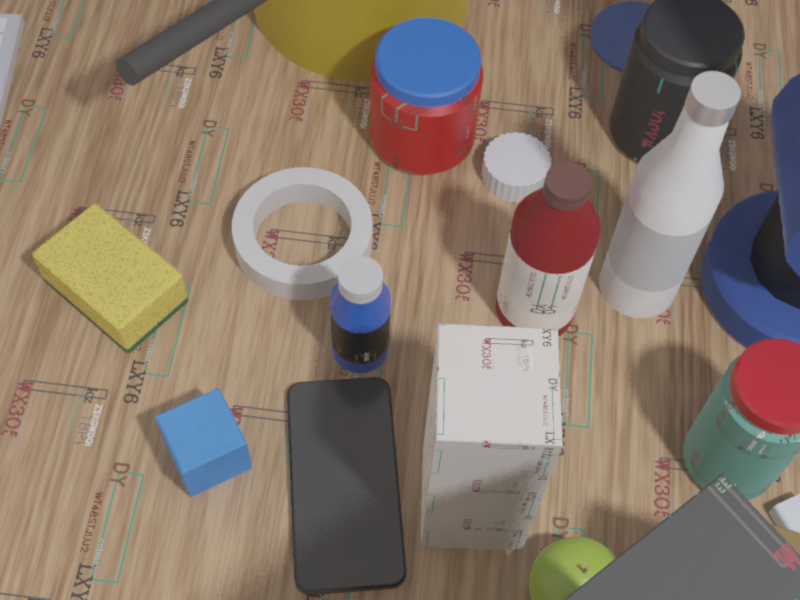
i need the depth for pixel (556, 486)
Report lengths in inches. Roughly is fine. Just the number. 32
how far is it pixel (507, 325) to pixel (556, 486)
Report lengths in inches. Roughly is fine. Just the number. 5
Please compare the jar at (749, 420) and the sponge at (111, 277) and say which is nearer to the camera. jar
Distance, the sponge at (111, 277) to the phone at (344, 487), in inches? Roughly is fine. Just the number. 9
